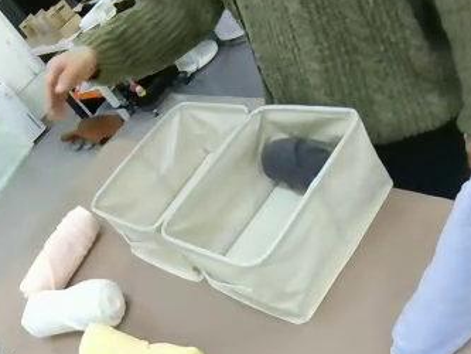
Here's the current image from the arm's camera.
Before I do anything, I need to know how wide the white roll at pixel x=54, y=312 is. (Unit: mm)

76

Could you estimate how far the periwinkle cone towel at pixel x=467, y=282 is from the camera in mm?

532

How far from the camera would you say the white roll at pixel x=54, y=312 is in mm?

873

